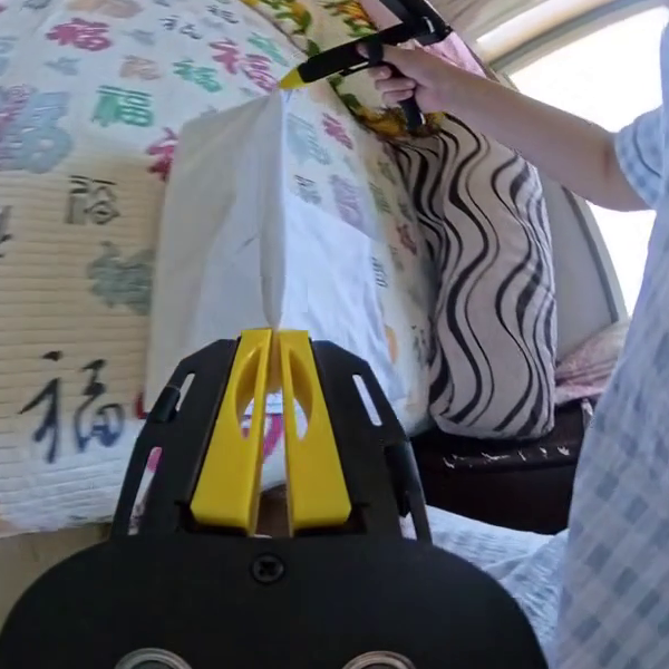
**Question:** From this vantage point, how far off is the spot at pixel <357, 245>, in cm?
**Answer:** 74

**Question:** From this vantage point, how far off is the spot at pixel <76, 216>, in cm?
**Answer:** 29

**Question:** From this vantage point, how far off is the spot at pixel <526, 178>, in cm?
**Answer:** 91

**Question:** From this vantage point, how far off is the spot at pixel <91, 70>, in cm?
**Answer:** 32

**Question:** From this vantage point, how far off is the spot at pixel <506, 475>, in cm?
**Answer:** 68

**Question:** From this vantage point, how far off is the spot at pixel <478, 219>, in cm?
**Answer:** 86

